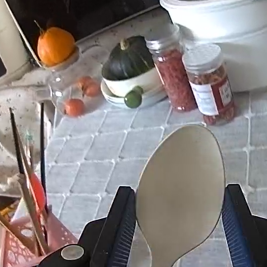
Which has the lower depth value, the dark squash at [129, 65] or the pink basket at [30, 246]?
pink basket
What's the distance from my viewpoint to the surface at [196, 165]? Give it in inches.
4.6
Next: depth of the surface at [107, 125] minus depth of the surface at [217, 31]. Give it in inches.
7.0
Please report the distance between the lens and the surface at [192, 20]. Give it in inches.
17.0
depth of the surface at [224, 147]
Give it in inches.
17.1
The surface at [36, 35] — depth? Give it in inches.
26.0
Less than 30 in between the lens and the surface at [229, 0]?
Yes.
